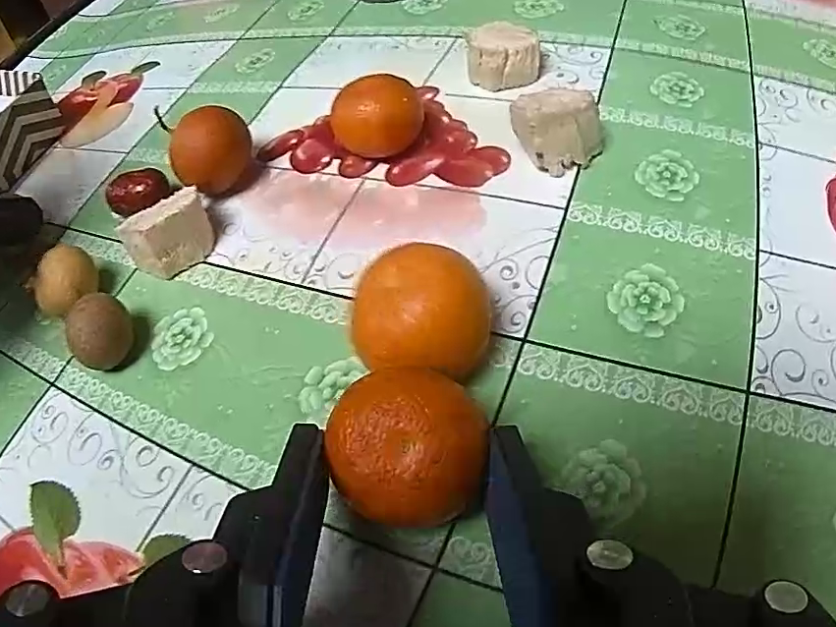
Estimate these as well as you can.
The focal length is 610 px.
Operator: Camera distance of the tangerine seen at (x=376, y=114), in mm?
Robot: 191 mm.
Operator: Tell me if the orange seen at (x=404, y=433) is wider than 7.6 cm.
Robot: No.
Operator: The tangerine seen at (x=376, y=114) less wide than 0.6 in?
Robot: No.
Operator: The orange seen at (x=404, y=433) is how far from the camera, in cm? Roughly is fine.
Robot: 11 cm.
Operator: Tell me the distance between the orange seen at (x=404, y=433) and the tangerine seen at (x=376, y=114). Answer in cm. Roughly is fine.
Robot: 12 cm.
